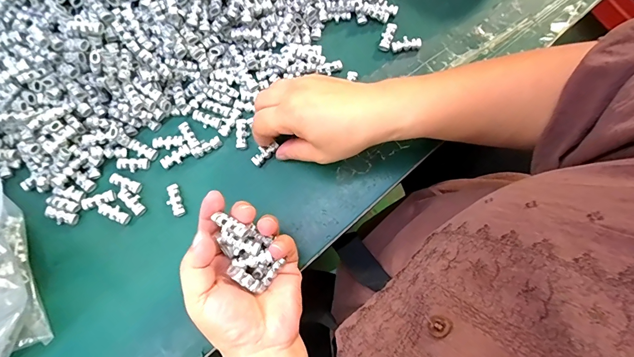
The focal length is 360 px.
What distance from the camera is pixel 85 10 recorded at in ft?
1.10

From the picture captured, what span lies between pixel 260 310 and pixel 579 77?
28.5 cm

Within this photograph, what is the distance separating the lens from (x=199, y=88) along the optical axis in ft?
1.18

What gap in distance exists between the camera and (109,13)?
327 millimetres

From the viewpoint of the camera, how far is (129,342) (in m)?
0.31

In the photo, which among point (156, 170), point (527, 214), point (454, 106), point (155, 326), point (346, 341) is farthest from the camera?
point (156, 170)

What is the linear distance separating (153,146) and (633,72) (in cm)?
39.2

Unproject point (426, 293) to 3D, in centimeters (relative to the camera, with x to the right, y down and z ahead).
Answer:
(6.7, 7.0, 21.9)

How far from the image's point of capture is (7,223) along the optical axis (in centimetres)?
32.4

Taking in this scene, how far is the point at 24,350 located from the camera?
12.27 inches

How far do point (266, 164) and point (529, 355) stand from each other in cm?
25.2

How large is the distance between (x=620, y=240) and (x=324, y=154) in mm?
195

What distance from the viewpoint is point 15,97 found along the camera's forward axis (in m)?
0.34

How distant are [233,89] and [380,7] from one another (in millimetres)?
178

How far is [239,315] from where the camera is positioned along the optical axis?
0.24 m

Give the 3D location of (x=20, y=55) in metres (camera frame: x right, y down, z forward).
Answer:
(-0.278, -0.115, 0.334)

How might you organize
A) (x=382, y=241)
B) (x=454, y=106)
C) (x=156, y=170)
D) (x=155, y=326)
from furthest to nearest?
(x=382, y=241), (x=156, y=170), (x=155, y=326), (x=454, y=106)

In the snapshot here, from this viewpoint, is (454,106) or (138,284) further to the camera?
(138,284)

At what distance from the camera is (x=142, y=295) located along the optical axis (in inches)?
12.74

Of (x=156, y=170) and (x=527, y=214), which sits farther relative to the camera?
(x=156, y=170)

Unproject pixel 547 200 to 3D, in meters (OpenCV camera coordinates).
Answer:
(0.136, 0.013, 0.210)

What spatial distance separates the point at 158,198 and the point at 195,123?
82 millimetres

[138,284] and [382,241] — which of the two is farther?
[382,241]
